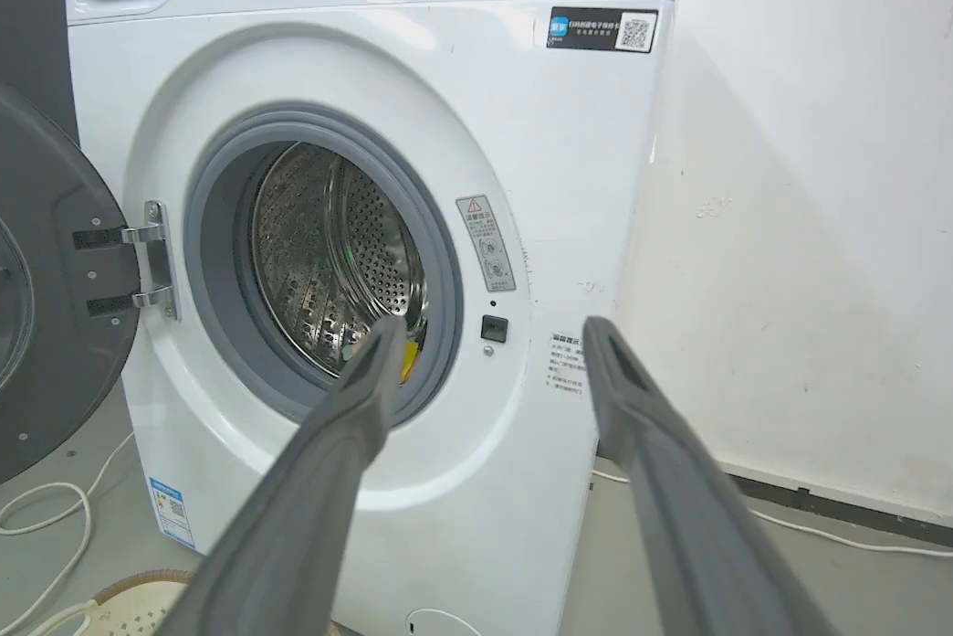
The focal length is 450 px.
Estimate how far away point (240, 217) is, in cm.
53.5
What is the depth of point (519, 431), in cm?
38.4
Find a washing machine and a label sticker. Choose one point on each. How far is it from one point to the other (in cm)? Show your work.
Washing machine: pixel (363, 157), depth ≈ 38.2 cm
Label sticker: pixel (473, 205), depth ≈ 36.1 cm
Offset across the image ≈ 10.4 cm
Depth offset = 38.2 − 36.1 = 2.1 cm
Straight-line distance = √(offset across the image² + depth offset²) = √(10.4² + 2.1²) = 10.6 cm
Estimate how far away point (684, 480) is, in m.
0.068
